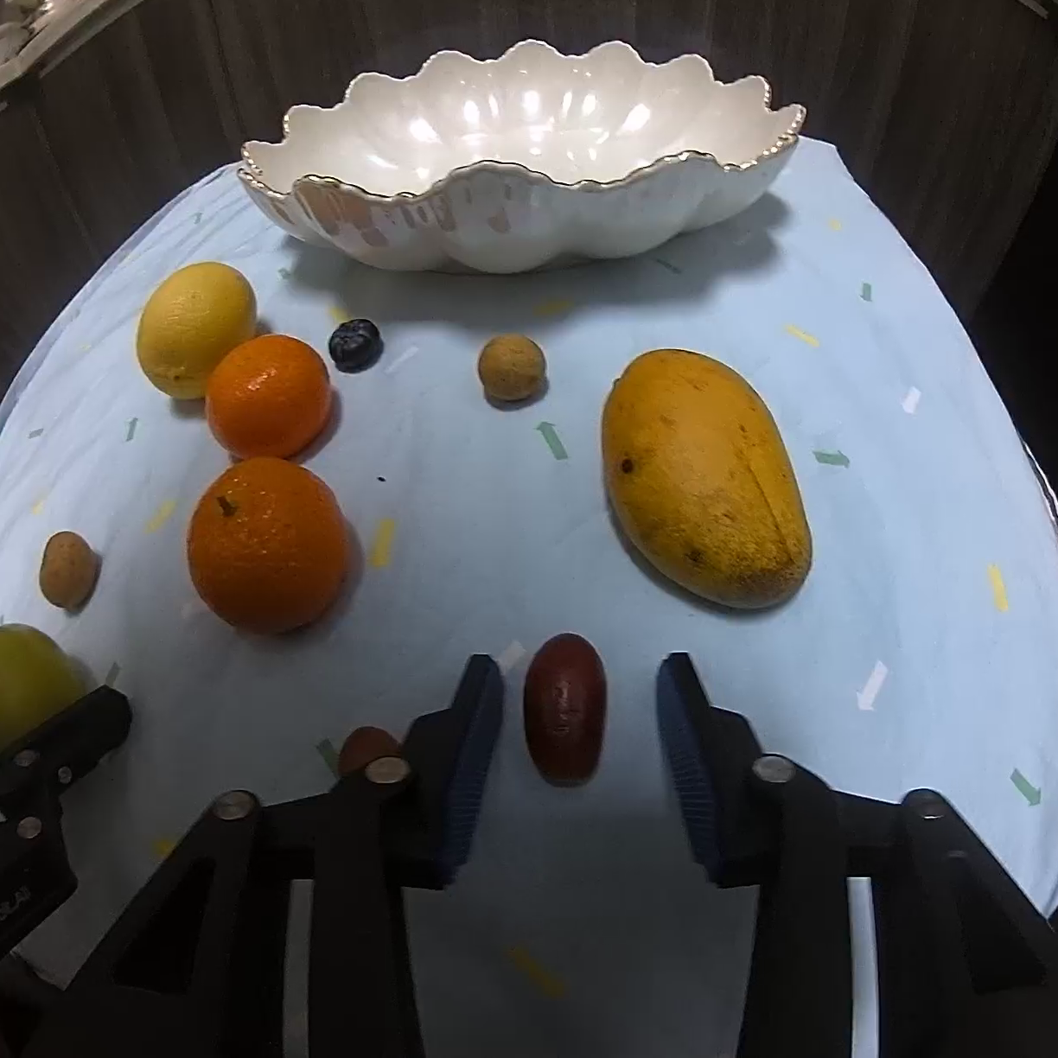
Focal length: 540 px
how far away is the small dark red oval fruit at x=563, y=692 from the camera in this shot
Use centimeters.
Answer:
11.0
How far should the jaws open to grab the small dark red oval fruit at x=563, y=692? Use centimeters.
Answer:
1.8
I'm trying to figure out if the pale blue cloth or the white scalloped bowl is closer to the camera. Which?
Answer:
pale blue cloth
